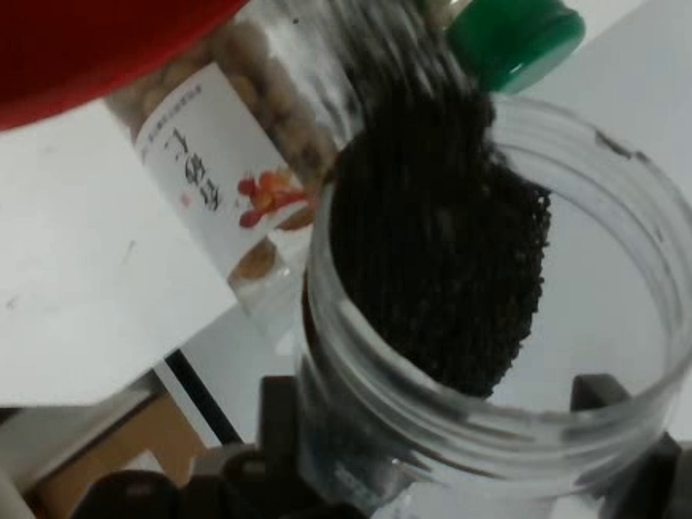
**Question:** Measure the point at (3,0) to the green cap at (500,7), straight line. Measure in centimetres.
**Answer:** 13.7

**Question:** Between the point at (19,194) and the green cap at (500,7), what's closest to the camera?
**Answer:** green cap at (500,7)

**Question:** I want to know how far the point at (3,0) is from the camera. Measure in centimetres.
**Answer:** 21.8

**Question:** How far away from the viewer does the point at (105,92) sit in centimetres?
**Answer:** 23.2

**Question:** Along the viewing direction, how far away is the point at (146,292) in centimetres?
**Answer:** 58.9

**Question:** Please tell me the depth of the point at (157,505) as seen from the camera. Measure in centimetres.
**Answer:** 13.0

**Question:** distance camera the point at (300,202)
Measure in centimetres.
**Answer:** 31.1

